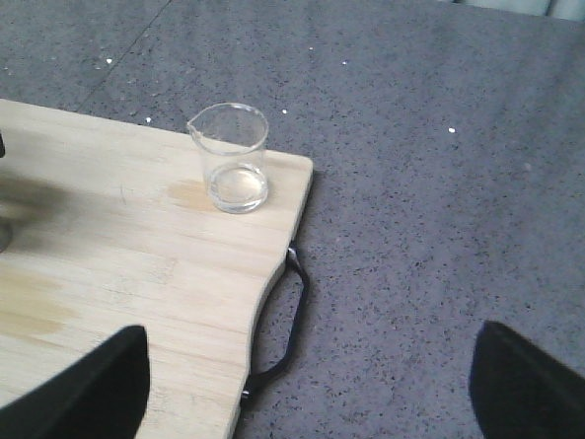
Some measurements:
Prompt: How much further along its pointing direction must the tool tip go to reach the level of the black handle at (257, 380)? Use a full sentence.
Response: Depth-wise, along the approach, the black handle at (257, 380) lies in front of the fingers by 12.3 centimeters.

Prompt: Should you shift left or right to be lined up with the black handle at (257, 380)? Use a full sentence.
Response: In the photo, the black handle at (257, 380) is found to the left of the gripper.

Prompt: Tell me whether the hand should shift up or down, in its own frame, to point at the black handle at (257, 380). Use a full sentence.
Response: For pointing at the black handle at (257, 380), the required vertical shift in the gripper frame is down.

